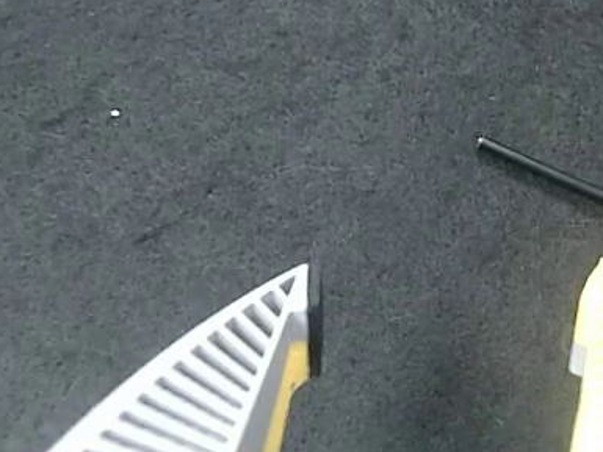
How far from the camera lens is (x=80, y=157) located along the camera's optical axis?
0.187m

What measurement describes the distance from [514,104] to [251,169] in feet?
0.245

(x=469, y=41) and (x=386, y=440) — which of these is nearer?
(x=386, y=440)

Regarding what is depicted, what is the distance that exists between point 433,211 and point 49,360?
3.91 inches

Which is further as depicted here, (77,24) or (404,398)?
(77,24)

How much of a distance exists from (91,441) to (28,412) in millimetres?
92

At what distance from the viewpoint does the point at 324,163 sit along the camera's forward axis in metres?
0.187

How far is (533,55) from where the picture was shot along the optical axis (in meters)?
0.196

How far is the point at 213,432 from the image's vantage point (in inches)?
3.54

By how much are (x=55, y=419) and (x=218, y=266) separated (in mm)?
49

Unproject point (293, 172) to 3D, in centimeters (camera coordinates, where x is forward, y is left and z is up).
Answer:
(18.6, 0.2, 1.4)

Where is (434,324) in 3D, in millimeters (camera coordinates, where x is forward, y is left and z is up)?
(176, -33, -24)

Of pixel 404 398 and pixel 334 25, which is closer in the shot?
pixel 404 398

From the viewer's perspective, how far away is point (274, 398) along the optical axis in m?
0.102

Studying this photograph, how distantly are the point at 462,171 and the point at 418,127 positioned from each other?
17mm

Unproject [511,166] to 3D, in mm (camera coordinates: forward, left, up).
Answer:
(187, -56, 16)

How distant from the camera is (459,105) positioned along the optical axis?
0.191 meters

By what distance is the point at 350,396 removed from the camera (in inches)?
6.76

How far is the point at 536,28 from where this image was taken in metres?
0.198

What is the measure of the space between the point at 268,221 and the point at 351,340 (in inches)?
1.43

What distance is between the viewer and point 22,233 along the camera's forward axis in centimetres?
18.2
